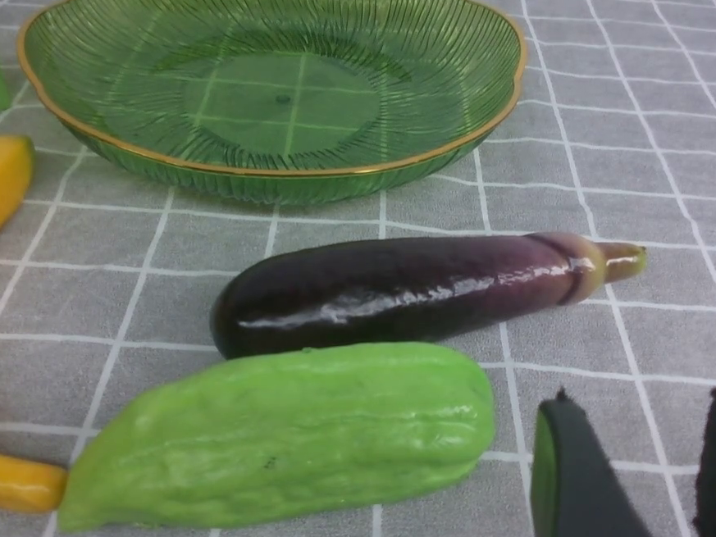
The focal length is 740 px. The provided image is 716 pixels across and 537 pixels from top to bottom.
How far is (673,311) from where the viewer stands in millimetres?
303

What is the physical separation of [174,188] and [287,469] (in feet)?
0.60

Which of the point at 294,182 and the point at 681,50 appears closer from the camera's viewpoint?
the point at 294,182

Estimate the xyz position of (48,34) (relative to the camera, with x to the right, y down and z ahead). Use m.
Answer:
(-0.148, -0.112, 0.359)

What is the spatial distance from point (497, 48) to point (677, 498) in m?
0.24

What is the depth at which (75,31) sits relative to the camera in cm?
38.1

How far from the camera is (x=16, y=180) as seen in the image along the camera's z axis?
314mm

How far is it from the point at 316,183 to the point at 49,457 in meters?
0.14

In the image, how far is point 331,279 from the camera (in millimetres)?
249

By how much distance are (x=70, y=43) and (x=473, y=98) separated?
20.6cm

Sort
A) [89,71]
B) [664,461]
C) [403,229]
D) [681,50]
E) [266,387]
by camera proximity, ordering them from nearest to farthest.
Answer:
[266,387], [664,461], [403,229], [89,71], [681,50]

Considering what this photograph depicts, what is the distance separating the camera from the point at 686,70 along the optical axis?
461 mm

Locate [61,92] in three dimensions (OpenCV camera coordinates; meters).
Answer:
(-0.138, -0.082, 0.350)

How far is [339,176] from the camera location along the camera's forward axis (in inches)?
11.80

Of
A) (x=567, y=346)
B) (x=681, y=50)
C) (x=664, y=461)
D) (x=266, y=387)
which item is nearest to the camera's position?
(x=266, y=387)

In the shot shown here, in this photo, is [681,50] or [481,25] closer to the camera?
[481,25]

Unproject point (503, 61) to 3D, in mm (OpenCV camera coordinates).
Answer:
(74, -106, 382)

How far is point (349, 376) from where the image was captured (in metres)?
0.21

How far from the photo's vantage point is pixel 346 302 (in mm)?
246

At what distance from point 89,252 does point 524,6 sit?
1.167ft

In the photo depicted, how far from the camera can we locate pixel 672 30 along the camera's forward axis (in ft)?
1.66

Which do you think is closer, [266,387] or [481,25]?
[266,387]

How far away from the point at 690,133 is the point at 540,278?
0.19m
